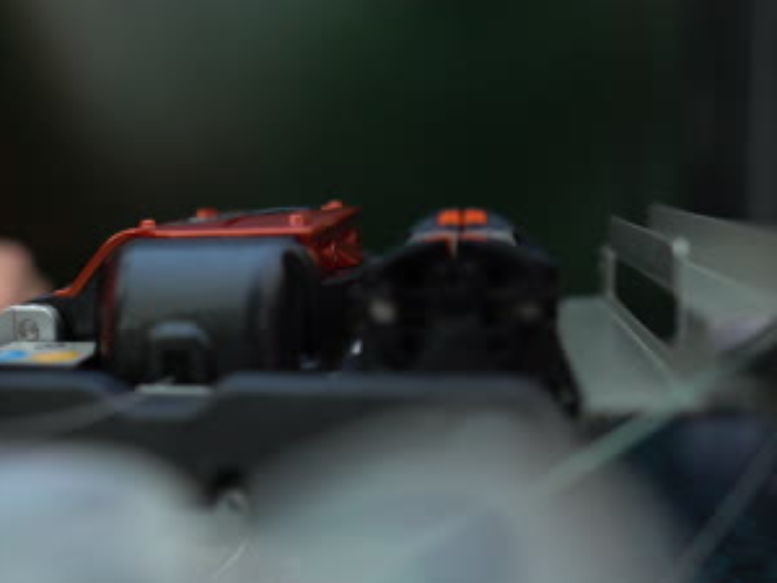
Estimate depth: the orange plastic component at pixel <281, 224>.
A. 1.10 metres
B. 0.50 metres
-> B.
